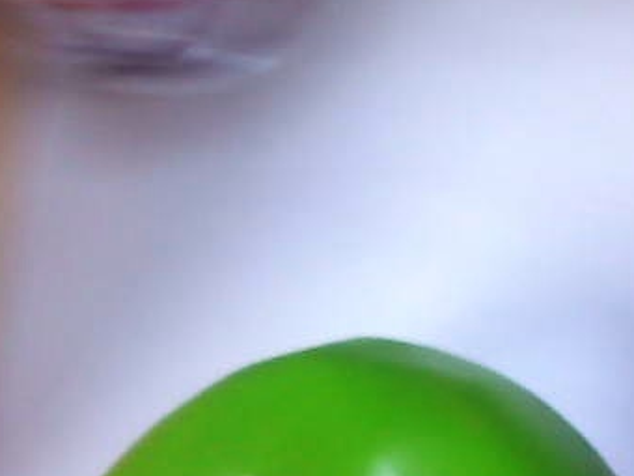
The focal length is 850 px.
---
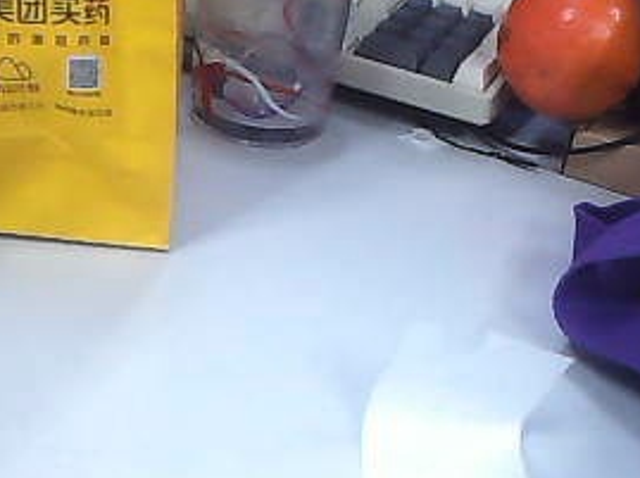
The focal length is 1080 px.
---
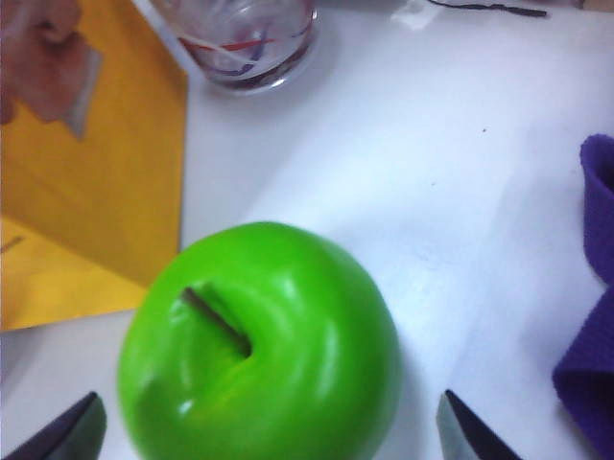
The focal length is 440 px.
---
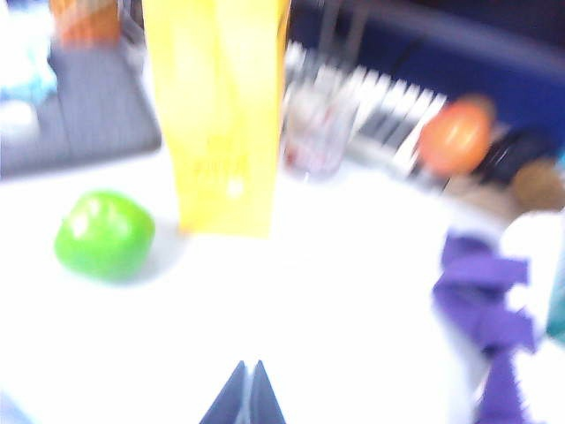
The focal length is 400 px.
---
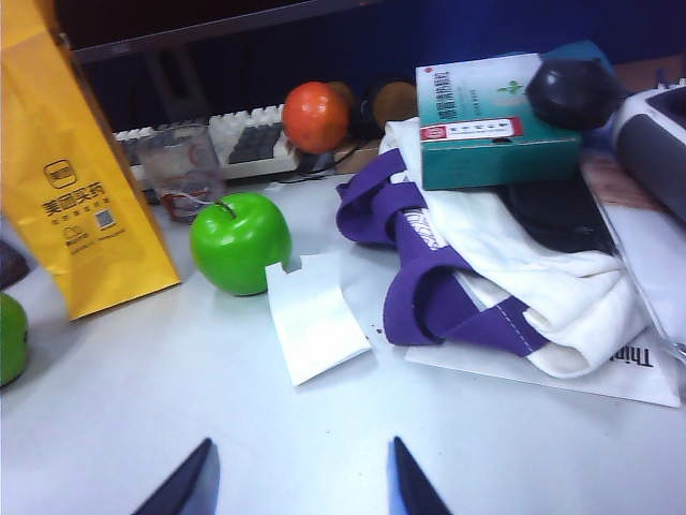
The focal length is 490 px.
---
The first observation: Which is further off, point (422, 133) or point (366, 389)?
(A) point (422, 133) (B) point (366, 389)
A
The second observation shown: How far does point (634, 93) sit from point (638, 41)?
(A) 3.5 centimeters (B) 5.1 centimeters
A
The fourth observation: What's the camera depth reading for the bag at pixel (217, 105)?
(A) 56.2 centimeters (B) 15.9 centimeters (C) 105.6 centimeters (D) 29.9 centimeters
D
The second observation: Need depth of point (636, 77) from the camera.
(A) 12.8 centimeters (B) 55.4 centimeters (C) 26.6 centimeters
B
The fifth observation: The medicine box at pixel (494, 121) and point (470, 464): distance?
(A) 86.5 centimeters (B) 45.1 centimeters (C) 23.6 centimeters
C
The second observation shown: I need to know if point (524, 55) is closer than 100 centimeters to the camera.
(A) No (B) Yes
B
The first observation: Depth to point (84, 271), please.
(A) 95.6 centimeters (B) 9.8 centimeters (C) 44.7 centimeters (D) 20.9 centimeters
D
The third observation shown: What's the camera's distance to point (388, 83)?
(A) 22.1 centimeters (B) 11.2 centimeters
A
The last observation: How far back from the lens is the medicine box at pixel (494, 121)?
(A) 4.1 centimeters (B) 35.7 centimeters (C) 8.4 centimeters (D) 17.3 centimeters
B
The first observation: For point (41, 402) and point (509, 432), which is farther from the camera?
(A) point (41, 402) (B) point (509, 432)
A
